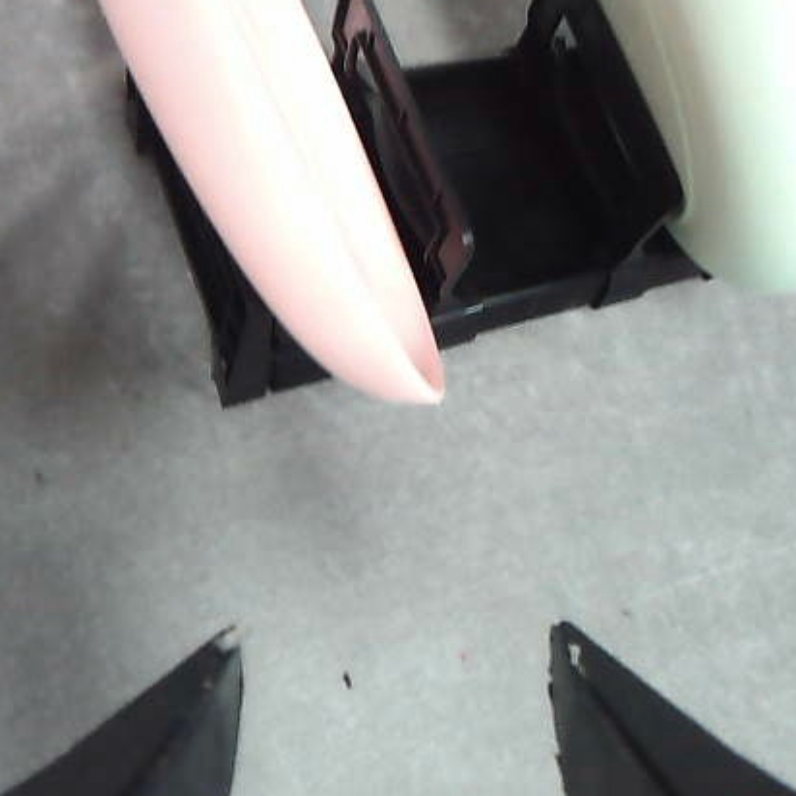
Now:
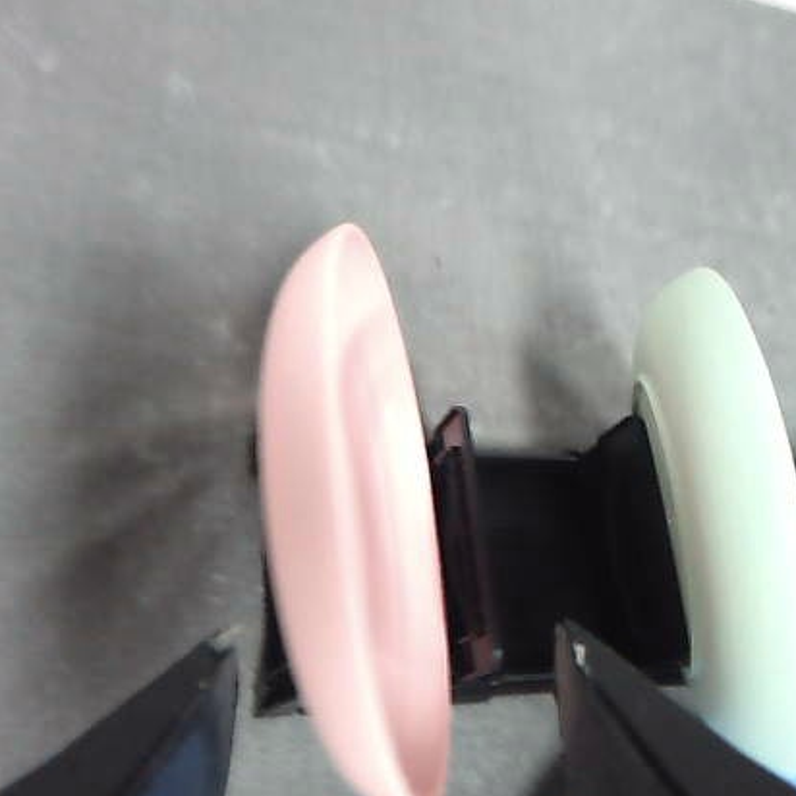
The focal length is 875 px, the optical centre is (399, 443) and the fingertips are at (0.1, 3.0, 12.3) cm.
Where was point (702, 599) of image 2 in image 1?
[695, 111]
